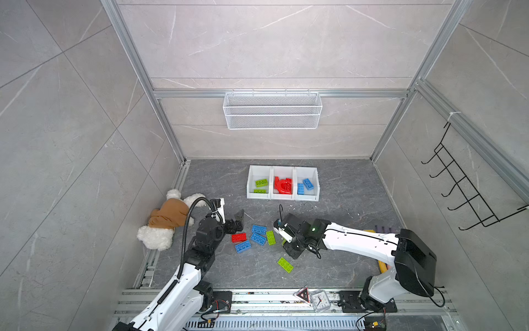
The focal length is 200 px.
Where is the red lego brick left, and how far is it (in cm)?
(236, 237), 89.4 cm
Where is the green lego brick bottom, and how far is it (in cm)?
(286, 265), 83.2 cm
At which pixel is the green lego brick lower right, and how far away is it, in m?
(259, 183), 1.086 m
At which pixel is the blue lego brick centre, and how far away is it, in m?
(256, 238), 0.899 m
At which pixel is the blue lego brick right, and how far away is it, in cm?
(301, 187), 107.3 cm
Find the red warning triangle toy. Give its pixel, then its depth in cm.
(304, 295), 76.3 cm
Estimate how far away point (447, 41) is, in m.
0.77
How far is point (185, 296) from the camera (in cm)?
52.7
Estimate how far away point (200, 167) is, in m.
1.20
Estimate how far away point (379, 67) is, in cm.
86.5
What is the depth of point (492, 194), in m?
0.62
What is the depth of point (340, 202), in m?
1.04
